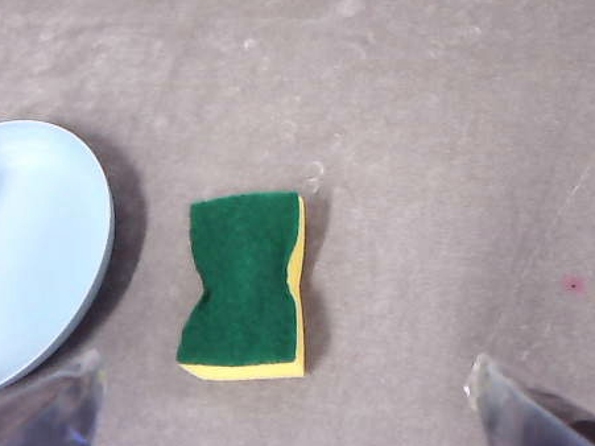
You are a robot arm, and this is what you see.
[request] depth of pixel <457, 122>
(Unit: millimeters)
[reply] Around 368 millimeters.
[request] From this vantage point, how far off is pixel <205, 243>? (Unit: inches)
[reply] Around 13.3 inches.
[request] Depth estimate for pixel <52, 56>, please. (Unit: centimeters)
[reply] Around 49.5 centimeters.
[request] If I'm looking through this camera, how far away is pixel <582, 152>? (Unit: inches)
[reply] Around 13.3 inches.
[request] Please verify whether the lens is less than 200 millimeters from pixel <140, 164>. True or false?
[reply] False.
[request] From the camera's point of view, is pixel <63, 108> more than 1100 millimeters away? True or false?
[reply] False.
